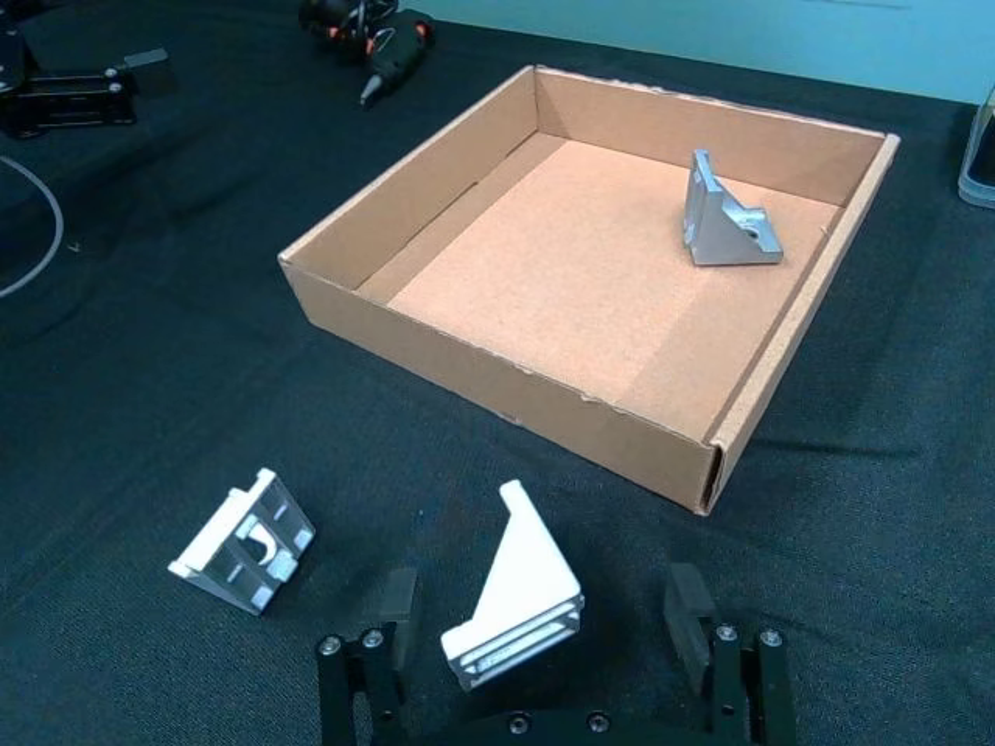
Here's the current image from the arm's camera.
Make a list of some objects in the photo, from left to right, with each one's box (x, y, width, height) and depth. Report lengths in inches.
- silver metal corner bracket: [168, 469, 148, 146]; 7.5 in
- cardboard box: [280, 68, 619, 446]; 12.0 in
- black electric screwdriver: [359, 9, 75, 98]; 18.0 in
- silver metal corner bracket: [442, 480, 143, 210]; 6.3 in
- silver metal corner bracket: [684, 149, 100, 117]; 10.7 in

